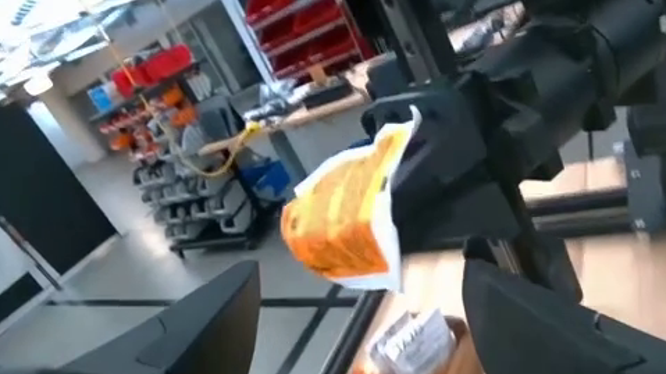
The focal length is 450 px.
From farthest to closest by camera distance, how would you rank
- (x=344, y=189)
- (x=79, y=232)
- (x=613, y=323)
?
(x=79, y=232), (x=344, y=189), (x=613, y=323)

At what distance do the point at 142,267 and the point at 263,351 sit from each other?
212.7 centimetres

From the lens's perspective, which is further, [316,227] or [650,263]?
[650,263]

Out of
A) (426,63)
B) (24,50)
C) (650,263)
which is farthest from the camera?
(24,50)

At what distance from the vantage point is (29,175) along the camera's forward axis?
417.5 cm

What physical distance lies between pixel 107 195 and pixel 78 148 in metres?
0.70

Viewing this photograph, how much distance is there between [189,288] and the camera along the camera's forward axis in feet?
9.84

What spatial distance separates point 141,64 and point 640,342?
115.92 inches

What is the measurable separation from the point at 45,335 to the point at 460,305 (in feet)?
12.66

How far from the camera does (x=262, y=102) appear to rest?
9.188ft

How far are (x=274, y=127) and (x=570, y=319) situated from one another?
2378 mm

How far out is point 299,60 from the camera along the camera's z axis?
5.01 m

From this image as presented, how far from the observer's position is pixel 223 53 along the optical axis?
5369mm

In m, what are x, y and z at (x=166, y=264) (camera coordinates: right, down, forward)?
(-1.349, 0.630, 3.578)

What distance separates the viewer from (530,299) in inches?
3.14

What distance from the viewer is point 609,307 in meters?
0.45

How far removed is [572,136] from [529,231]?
0.05m

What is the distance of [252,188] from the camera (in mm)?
3232

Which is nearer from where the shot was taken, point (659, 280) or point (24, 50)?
point (659, 280)

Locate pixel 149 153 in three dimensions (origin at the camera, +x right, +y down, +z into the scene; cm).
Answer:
(-127.4, -23.0, 309.8)

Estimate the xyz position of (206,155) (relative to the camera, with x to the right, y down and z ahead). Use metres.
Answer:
(-0.796, -0.199, 2.818)

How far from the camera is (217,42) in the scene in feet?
17.47

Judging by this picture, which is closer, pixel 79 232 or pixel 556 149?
pixel 556 149
